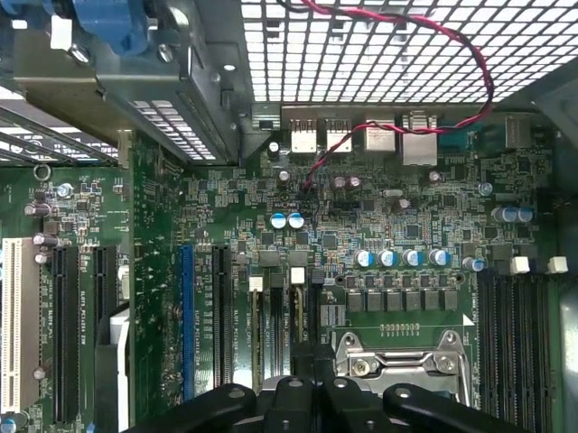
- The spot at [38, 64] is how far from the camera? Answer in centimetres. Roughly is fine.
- Its depth is about 8 centimetres.
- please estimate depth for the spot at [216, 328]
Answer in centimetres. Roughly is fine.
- Roughly 19 centimetres from the viewpoint.
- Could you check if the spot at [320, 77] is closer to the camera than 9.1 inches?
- Yes
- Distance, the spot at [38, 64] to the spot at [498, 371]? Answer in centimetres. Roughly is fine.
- Around 24 centimetres.
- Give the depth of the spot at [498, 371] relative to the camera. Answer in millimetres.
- Close to 193 millimetres.
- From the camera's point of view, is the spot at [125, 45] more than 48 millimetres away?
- Yes
